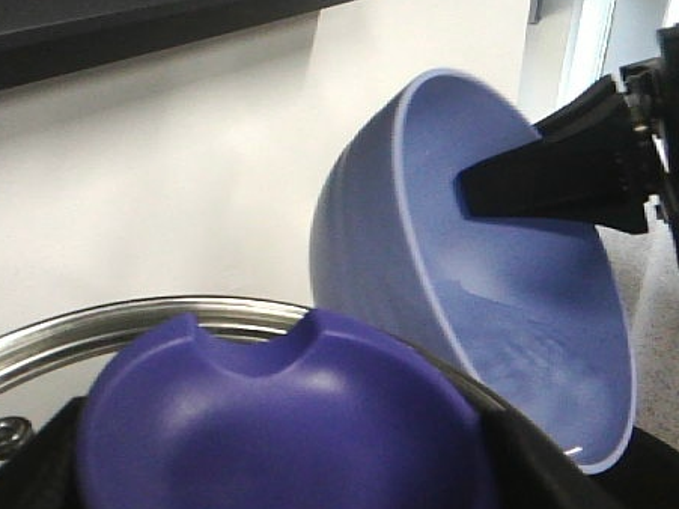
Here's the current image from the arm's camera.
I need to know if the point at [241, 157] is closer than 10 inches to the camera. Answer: no
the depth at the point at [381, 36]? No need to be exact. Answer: 23 inches
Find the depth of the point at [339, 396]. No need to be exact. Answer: 4 inches
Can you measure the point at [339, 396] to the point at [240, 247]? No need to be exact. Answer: 17 inches
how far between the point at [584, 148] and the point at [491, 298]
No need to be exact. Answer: 3 inches
